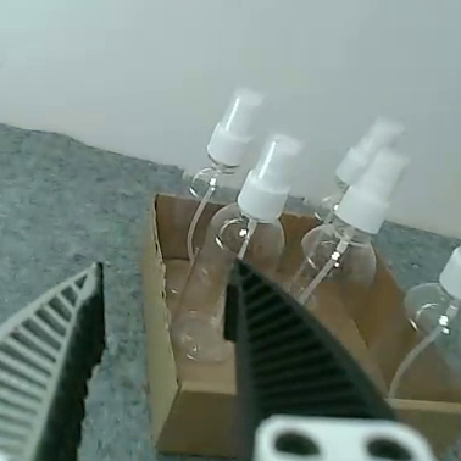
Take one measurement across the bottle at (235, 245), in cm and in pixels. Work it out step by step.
True size ≈ 4.4 cm
Opposite edges: (206, 233), (277, 263)
Size in the image = √((277 - 206)² + (263 - 233)²) = 77 px
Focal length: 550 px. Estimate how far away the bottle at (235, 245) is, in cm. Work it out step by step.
Depth = focal length · true size / size in the image = 550 · 4.4 / 77 = 31.4 cm
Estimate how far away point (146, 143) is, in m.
0.517
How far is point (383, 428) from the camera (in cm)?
7.5
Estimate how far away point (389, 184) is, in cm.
27.7
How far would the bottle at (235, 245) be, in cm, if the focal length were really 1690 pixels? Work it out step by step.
Depth = focal length · true size / size in the image = 1690 · 4.4 / 77 = 96.6 cm
